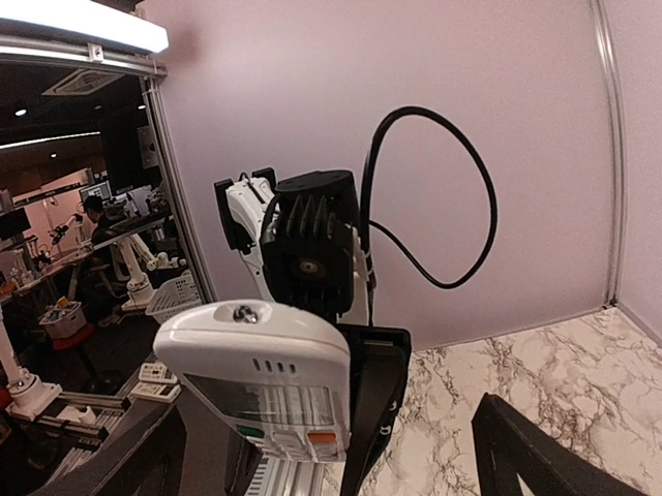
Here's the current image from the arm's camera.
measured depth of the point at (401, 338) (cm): 19
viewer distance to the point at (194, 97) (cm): 70
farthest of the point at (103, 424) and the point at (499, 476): point at (103, 424)
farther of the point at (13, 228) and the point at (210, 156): point at (13, 228)
